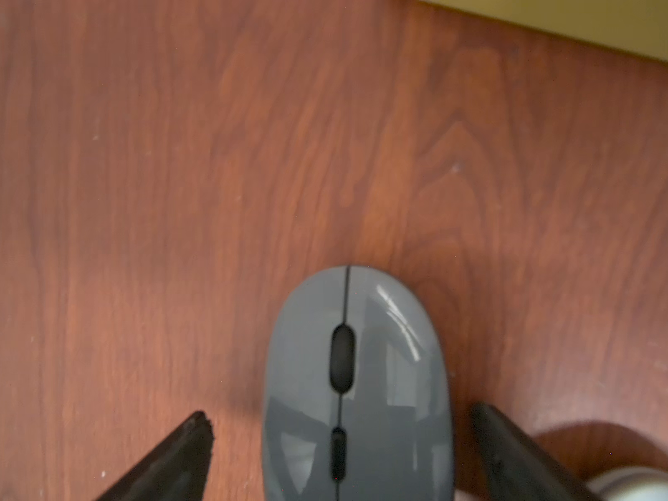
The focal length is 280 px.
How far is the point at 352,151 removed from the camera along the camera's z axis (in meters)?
0.100

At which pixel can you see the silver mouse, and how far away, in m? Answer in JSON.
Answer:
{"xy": [389, 382], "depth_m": 0.084}

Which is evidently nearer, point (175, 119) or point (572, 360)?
point (572, 360)

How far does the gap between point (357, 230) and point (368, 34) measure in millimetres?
63

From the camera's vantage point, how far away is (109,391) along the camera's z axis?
0.144 m

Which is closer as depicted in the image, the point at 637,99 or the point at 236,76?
the point at 637,99

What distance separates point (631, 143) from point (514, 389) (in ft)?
0.248

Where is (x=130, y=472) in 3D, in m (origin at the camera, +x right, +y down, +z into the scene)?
(-0.047, 0.048, 0.066)

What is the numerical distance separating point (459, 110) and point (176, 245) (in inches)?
4.79

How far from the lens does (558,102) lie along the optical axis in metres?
0.081

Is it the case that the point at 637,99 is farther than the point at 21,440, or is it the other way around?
the point at 21,440

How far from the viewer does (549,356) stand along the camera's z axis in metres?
0.084

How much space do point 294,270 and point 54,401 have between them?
6.34 inches

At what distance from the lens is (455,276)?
0.091m

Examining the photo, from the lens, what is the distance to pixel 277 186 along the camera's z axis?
0.110 m

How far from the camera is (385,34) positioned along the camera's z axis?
0.095 meters

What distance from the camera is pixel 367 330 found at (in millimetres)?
87

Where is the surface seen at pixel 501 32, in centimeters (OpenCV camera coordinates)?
(5.1, -6.2, 8.4)
